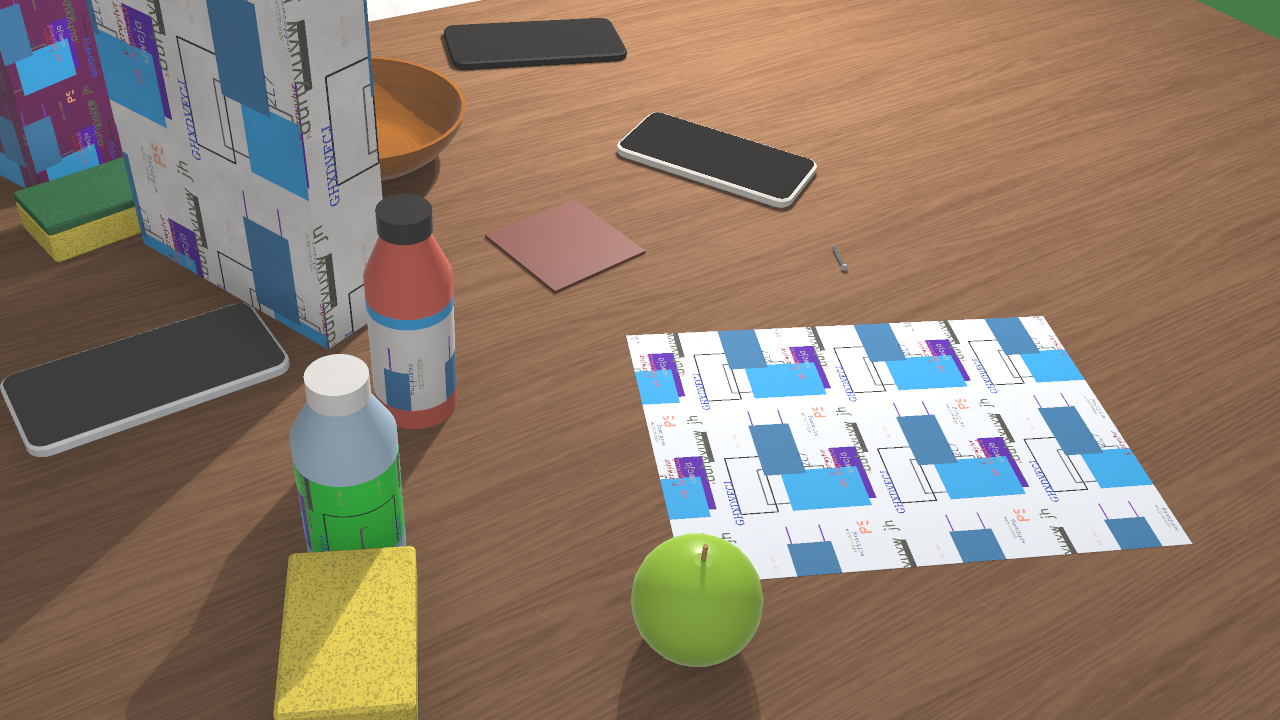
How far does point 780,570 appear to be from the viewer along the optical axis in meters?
0.652

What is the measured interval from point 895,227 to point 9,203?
64.9 centimetres

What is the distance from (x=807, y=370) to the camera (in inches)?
30.78

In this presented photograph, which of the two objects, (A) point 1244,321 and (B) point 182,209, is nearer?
(B) point 182,209

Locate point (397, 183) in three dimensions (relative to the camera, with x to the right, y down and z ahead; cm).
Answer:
(-18.5, -13.4, 91.6)

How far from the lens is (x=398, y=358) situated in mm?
679

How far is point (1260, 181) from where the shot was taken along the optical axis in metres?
1.012

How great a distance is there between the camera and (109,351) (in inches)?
28.98

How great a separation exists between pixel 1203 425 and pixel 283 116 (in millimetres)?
594

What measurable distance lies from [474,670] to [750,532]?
174mm

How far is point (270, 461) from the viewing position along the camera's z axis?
0.687m

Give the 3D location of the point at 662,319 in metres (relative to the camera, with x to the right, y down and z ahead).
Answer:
(0.015, -0.027, 0.812)

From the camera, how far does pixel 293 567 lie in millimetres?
594

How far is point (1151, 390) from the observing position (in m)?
0.792

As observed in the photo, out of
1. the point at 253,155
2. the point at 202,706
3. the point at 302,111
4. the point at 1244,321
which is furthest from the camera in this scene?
the point at 1244,321

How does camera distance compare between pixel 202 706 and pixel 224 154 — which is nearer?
pixel 202 706

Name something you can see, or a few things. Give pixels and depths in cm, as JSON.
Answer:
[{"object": "phone", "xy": [533, 43], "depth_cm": 109.3}, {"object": "tile", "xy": [565, 245], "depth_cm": 86.6}]

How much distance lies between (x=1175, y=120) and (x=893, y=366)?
48.5cm
